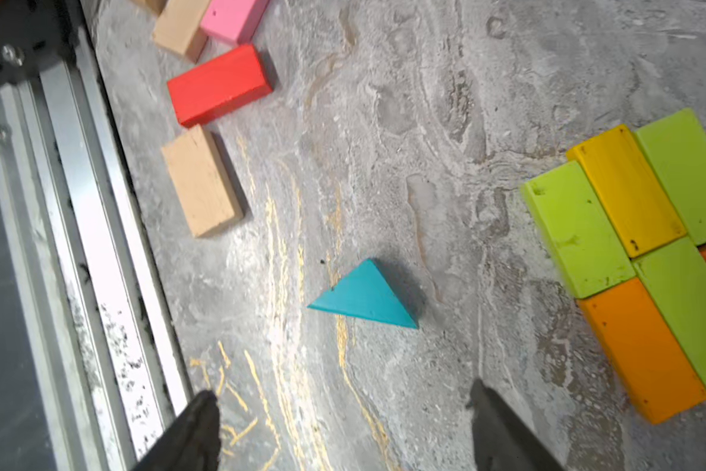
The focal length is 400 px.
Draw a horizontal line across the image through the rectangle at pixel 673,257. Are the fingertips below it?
yep

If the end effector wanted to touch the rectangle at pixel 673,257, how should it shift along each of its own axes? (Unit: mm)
160 millimetres right, 30 millimetres down, 101 millimetres forward

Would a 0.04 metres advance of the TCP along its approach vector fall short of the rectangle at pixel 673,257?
yep

